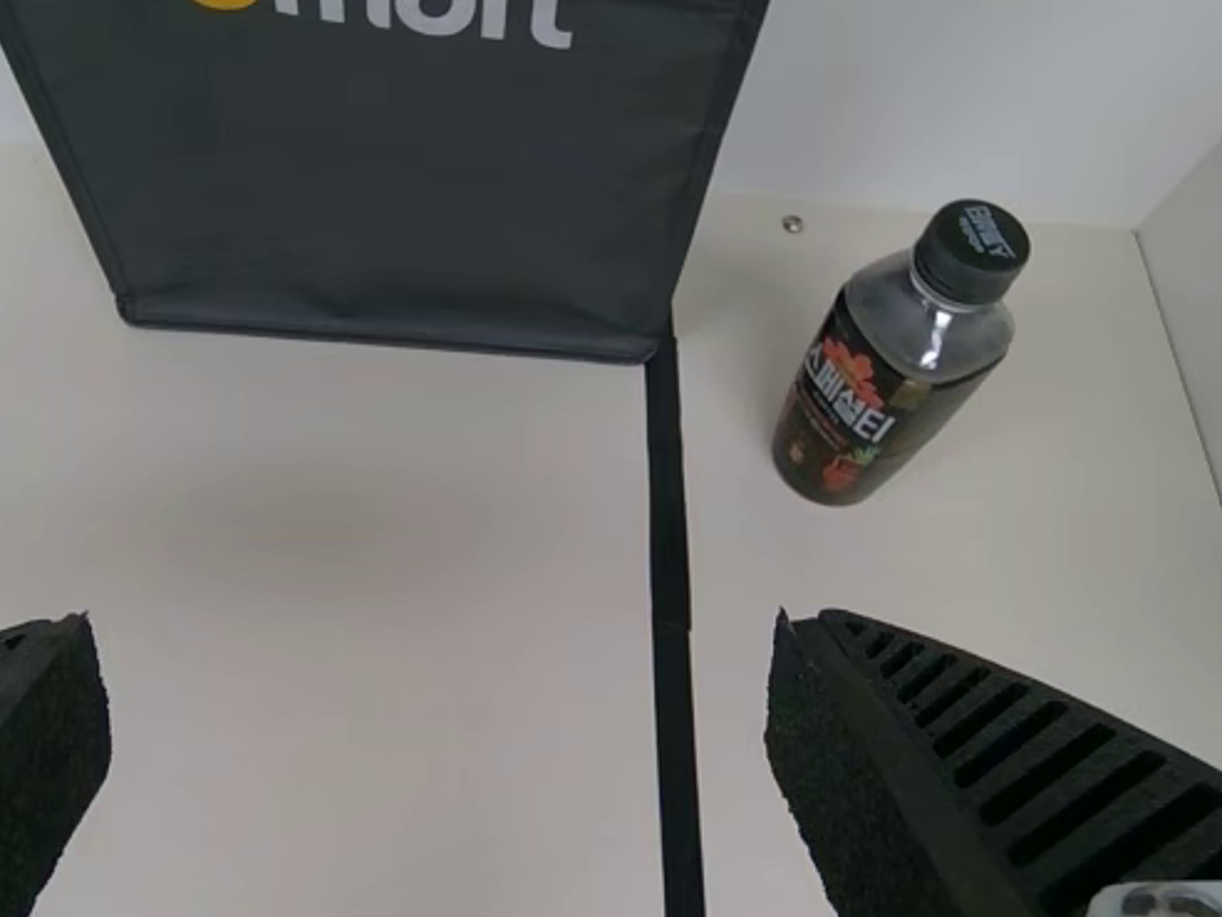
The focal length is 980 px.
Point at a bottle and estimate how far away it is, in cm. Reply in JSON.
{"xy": [915, 330], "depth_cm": 39.5}
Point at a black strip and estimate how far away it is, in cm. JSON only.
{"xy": [668, 494], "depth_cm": 50.4}
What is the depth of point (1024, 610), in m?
0.489
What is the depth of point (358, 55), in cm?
38.1
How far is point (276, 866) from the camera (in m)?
0.413
